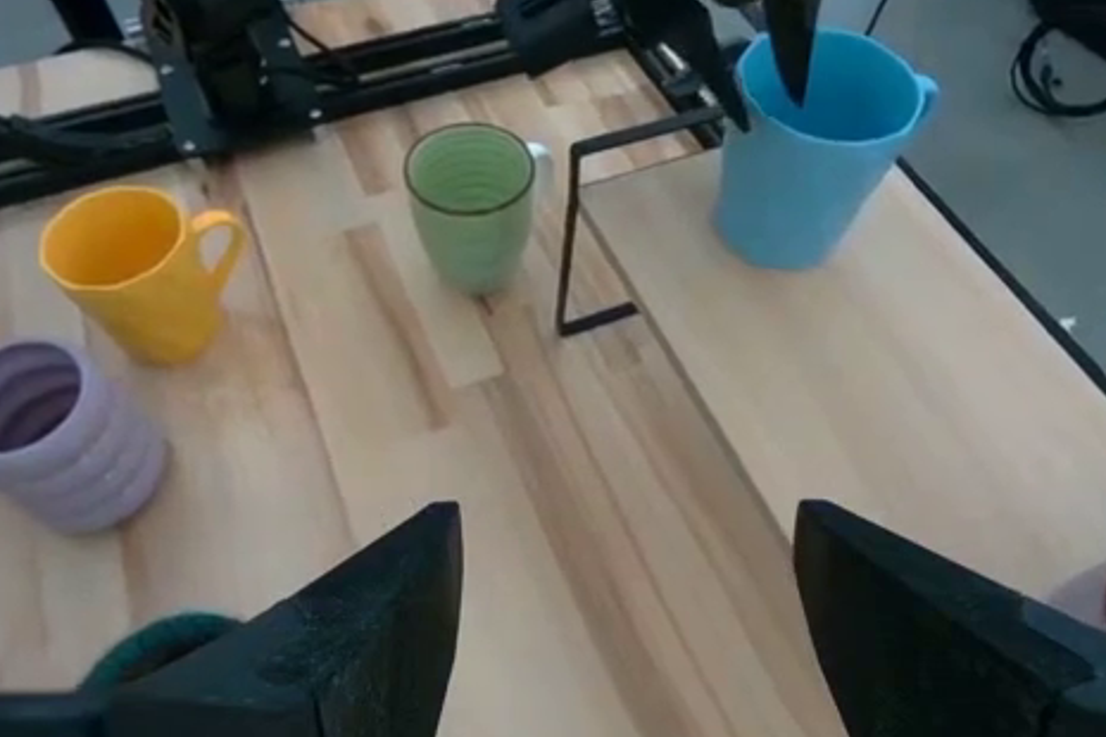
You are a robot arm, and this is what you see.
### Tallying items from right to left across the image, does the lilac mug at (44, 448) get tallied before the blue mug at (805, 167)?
no

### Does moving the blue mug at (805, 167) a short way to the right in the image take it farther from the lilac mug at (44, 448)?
yes

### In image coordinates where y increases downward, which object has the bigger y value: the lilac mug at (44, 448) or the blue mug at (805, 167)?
the lilac mug

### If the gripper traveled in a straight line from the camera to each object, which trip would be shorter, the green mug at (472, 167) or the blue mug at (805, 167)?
the blue mug

